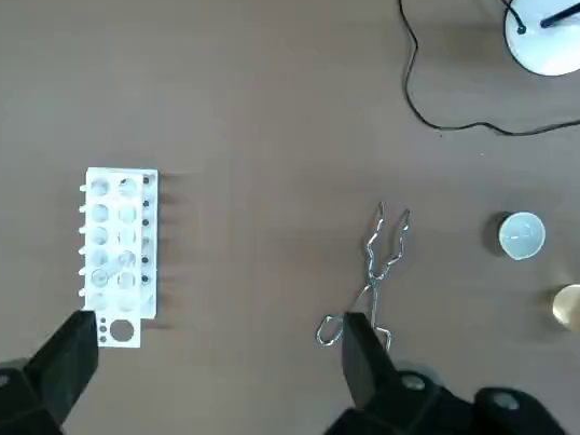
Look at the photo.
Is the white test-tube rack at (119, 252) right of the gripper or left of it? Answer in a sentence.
Relative to the end effector, the white test-tube rack at (119, 252) falls on the left.

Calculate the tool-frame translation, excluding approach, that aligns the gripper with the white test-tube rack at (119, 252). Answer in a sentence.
The sideways and vertical offset from the gripper's axis to the white test-tube rack at (119, 252) is 0.154 m to the left and 0.082 m down.

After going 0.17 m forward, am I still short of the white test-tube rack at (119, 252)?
yes

